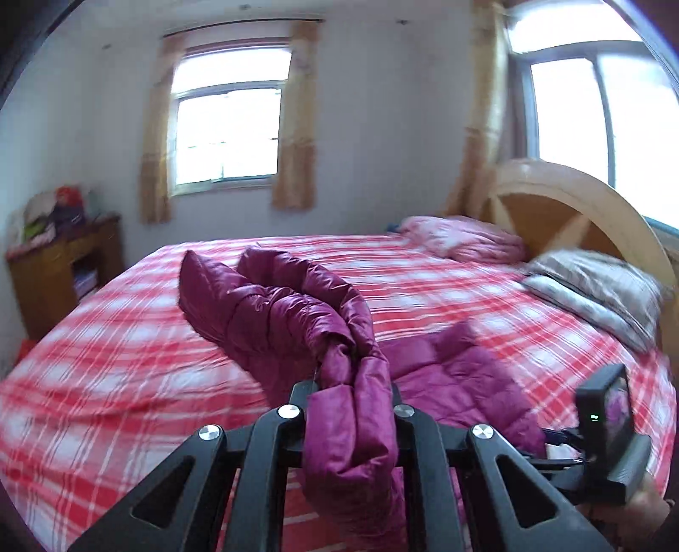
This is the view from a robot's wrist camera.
Compared with the bed at [127, 382], the pink pillow at [463, 238] is farther from the lens by 73.8 cm.
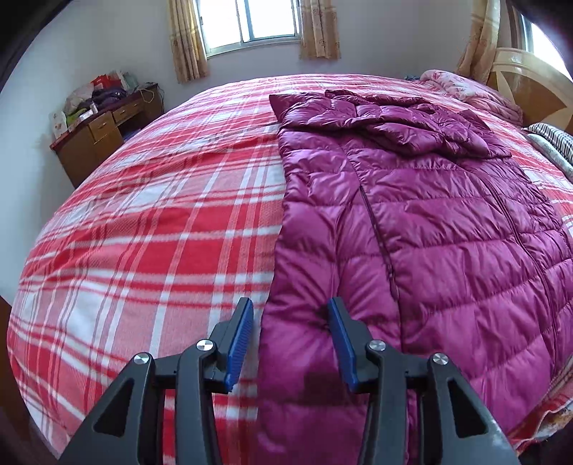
Compared with the surface at [287, 367], the surface at [169, 308] is farther from the lens by 3.3 cm.
